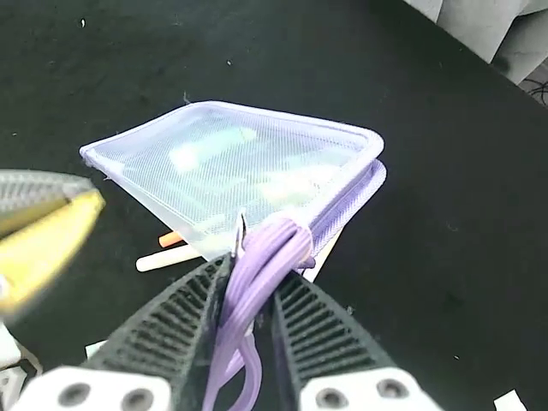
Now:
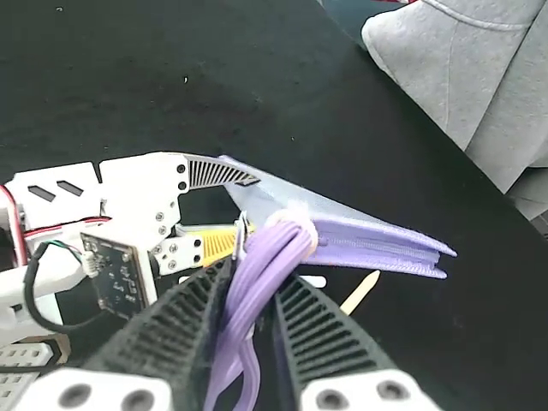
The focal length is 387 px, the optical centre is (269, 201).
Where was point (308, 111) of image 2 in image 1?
[241, 21]
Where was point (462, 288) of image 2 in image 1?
[455, 186]
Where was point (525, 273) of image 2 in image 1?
[524, 151]
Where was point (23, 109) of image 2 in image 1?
out of view
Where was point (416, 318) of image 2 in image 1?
[407, 233]
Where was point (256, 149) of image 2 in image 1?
[189, 87]
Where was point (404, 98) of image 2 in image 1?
out of view
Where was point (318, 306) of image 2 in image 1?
on the gripper
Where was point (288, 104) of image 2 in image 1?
[214, 18]
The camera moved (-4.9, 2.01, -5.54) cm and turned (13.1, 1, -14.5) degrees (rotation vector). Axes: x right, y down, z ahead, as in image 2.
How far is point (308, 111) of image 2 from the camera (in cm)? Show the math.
In image 1: (241, 21)
Lens distortion: small
Without the rotation = (241, 21) rotated by (-13.1, -1, 14.5) degrees = (269, 117)
Parallax in x = 269 - 308 = -39 px
Pixels from centre = 269 - 269 = 0 px
Depth = (focal length × move right - pixels from centre × move ahead) / parallax = (387 × (-4.9) - 0 × (-5.54)) / (-39) = (-1896.3 - 0) / (-39) = -1896.3 / (-39) = 48.6 cm
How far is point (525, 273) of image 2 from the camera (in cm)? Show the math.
In image 1: (524, 151)
Lens distortion: small
Without the rotation = (524, 151) rotated by (-13.1, -1, 14.5) degrees = (512, 304)
Parallax in y = 304 - 273 = 31 px
Pixels from centre = 304 - 201 = 103 px
Depth = (focal length × move down - pixels from centre × move ahead) / parallax = (387 × 2.01 - 103 × (-5.54)) / 31 = (777.87 - (-570.62)) / 31 = 1348.49 / 31 = 43.5 cm
